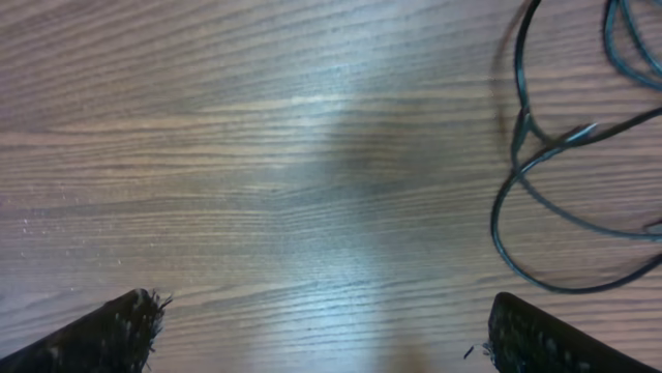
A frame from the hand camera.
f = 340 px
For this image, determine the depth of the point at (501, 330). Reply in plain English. From the viewpoint of this photo, the point at (501, 330) is 0.09 m away.
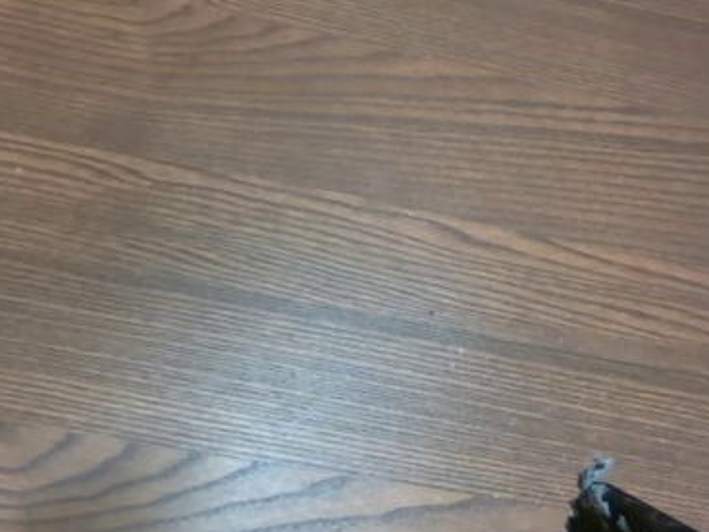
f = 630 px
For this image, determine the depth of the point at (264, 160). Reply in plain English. From the viewpoint of this photo, the point at (264, 160) is 0.38 m away.
